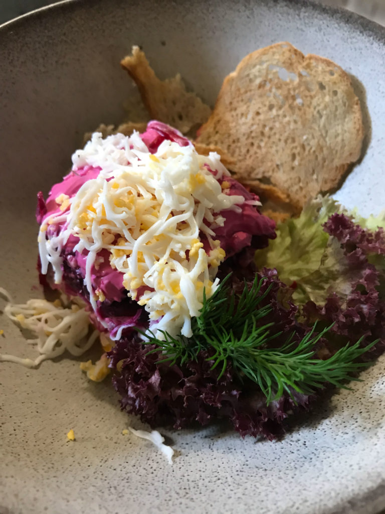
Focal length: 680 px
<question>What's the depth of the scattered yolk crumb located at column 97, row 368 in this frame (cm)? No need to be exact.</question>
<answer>27 cm</answer>
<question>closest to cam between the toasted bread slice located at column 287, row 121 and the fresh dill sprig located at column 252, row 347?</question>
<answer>the fresh dill sprig</answer>
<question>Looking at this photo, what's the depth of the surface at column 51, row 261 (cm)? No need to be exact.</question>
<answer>26 cm</answer>
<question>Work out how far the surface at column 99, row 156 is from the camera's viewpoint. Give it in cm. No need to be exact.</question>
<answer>26 cm</answer>
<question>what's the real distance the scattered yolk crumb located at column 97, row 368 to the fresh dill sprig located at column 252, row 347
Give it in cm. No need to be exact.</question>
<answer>7 cm</answer>
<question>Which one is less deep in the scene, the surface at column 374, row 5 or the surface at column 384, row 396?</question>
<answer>the surface at column 384, row 396</answer>
